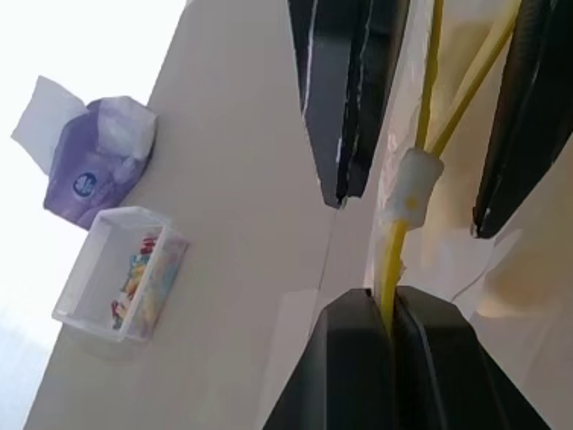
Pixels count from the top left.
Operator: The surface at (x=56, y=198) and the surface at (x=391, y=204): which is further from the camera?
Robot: The surface at (x=56, y=198)
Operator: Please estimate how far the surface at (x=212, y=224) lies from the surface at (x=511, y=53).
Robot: 354 mm
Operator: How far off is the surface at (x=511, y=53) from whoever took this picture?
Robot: 94 mm
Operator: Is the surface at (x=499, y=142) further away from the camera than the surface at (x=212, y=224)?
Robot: No
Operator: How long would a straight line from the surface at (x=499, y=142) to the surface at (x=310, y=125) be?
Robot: 29 mm
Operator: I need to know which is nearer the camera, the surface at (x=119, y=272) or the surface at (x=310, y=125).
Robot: The surface at (x=310, y=125)
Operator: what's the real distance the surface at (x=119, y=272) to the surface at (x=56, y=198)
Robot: 204 mm
